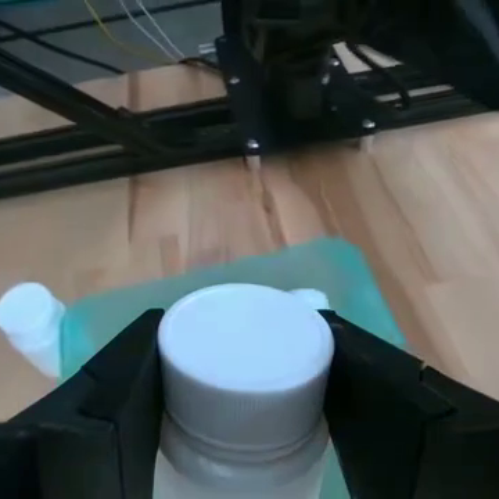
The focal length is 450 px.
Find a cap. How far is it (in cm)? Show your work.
Position in the image: (246, 437)
Edge pixels: (162, 368), (329, 368)
Apparent span = 329 - 162 = 167 px
True span ≈ 3.1 cm
Depth = focal length * true span / apparent span = 450 * 3.1 / 167 = 8.4 cm
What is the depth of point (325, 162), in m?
0.417
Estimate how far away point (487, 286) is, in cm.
32.0
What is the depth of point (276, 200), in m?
0.398
